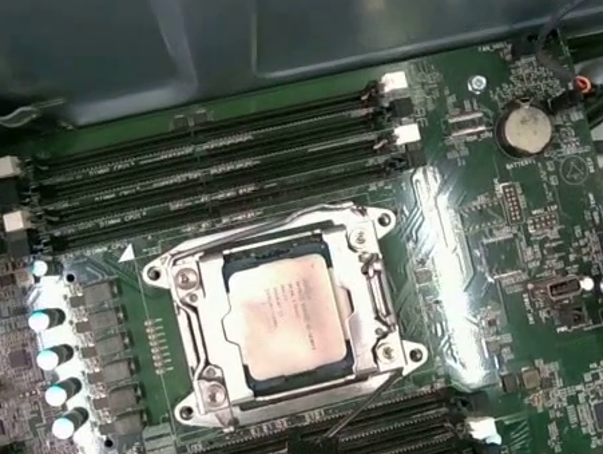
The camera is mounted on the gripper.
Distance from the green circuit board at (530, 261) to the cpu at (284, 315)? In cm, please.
10.5
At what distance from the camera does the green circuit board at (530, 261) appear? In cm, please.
22.2
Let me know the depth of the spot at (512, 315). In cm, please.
21.9
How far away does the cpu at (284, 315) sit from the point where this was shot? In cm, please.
20.2
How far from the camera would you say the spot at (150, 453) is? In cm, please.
20.0
